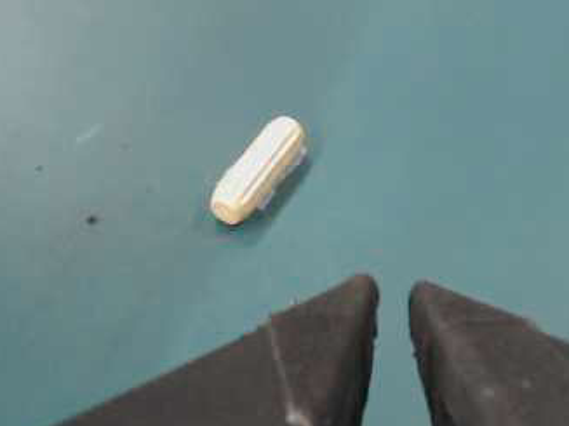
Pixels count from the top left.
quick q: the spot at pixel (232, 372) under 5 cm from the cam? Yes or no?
no
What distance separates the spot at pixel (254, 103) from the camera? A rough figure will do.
Around 23 cm.
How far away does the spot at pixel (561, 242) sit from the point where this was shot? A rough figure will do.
I'd say 22 cm.
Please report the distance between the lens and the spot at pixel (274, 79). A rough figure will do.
About 23 cm.
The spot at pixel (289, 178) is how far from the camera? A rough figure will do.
That's 22 cm.
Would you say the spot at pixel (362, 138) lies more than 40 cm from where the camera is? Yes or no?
no
